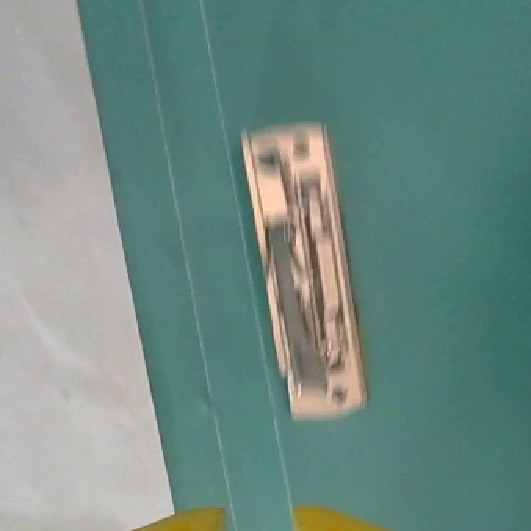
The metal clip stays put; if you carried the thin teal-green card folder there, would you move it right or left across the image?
left
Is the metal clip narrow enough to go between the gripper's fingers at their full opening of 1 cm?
no
